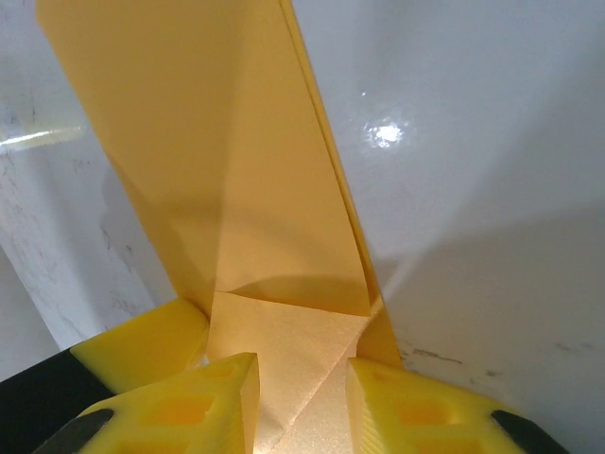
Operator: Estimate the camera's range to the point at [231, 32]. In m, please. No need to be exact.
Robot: It's 0.07 m away.
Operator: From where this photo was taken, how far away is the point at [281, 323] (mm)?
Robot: Depth: 105 mm.
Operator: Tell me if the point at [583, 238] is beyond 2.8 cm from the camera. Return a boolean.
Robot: True
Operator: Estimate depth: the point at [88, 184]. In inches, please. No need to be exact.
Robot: Roughly 7 in.
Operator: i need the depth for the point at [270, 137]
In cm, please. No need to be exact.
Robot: Its depth is about 8 cm.
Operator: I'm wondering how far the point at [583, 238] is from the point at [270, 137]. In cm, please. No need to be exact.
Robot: 6 cm
